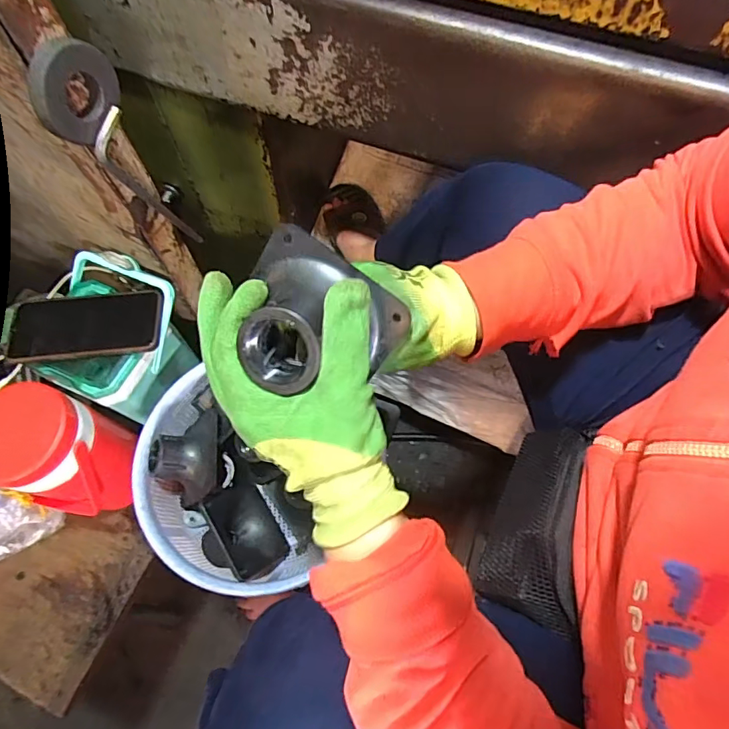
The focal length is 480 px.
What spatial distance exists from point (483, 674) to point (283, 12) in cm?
55.1

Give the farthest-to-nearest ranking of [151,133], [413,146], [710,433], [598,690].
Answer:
[151,133]
[413,146]
[598,690]
[710,433]

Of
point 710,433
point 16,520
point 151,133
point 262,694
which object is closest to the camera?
point 710,433

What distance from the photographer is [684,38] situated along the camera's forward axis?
1.162 feet

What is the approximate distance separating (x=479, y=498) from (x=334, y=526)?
0.877 meters

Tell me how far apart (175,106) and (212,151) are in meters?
0.071

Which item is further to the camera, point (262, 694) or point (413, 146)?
point (413, 146)

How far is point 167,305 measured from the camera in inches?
21.81

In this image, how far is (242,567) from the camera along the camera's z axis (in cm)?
47.1

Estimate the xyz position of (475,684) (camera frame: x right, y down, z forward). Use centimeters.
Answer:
(5.6, 16.0, 23.8)

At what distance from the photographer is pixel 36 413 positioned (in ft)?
1.590

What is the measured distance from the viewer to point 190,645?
951 millimetres

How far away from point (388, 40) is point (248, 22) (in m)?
0.150

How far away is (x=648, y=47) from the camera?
36.6 centimetres

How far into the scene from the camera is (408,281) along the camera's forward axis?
0.287 m

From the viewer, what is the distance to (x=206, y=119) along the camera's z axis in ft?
2.133

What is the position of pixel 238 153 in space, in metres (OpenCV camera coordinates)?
(-0.177, -0.296, 0.666)

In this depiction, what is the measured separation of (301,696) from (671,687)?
0.232m

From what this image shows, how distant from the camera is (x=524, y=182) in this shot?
424mm

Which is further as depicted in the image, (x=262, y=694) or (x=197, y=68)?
(x=197, y=68)

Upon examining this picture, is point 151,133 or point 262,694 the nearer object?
point 262,694

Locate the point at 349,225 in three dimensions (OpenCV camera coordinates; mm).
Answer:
(-26, -244, 834)

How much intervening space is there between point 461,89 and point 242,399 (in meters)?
0.371
